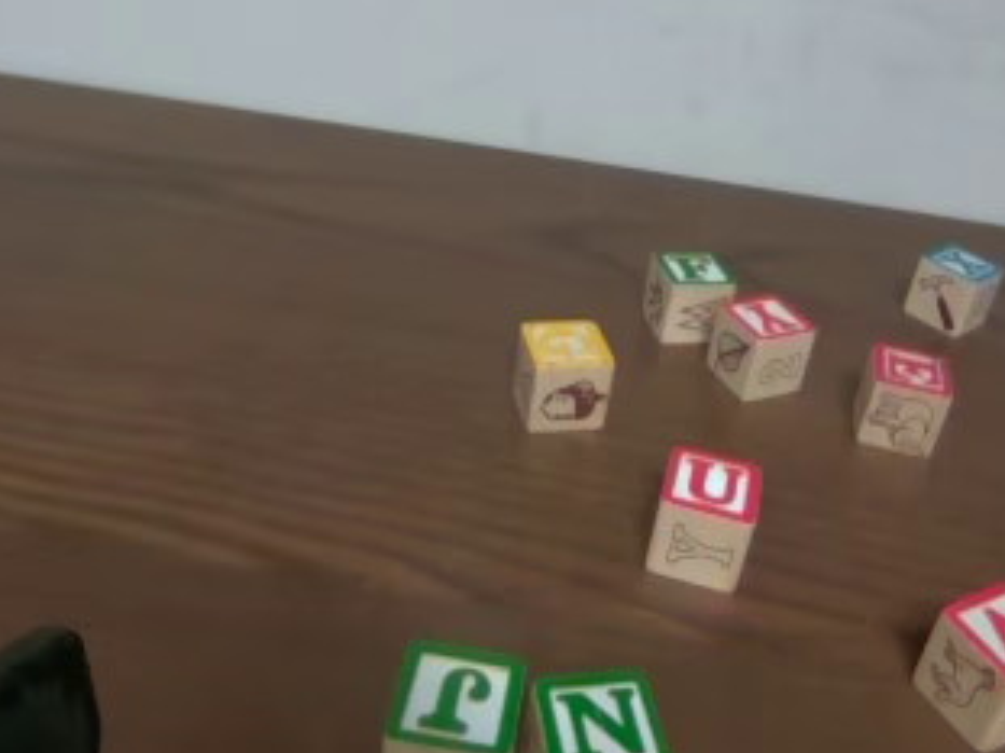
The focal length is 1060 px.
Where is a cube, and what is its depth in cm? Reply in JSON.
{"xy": [450, 735], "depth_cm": 24.5}
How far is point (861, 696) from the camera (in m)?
0.307
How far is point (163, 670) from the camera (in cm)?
28.5
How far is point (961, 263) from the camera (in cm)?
49.1
